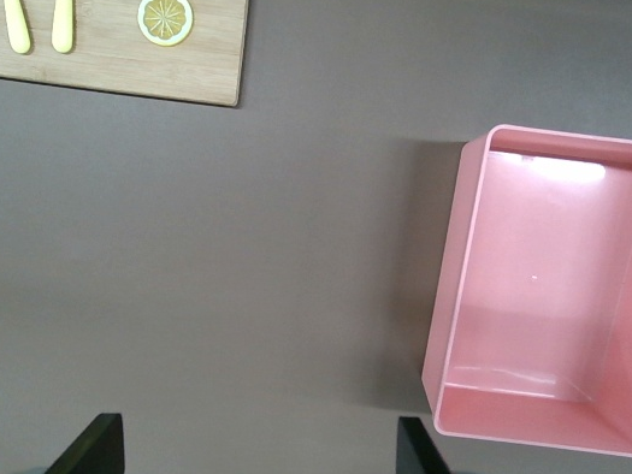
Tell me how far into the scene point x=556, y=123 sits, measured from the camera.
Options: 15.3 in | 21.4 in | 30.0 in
21.4 in
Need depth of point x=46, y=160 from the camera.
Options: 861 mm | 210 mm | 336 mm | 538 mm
538 mm
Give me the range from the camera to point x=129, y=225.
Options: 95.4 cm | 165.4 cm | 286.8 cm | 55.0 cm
55.0 cm
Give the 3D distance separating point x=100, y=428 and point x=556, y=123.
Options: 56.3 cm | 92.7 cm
56.3 cm
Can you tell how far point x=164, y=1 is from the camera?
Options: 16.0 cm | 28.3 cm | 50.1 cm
50.1 cm
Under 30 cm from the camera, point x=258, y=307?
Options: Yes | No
No
